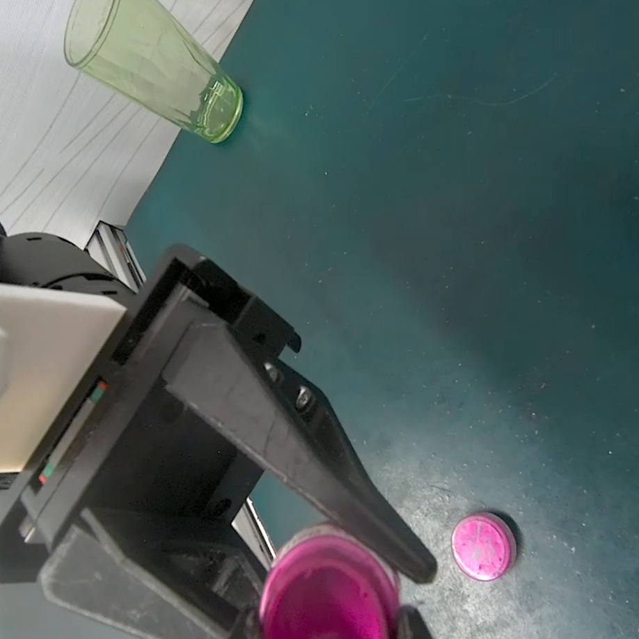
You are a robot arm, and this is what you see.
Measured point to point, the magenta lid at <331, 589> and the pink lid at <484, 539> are twenty centimetres apart.
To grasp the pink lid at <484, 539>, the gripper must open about four centimetres.
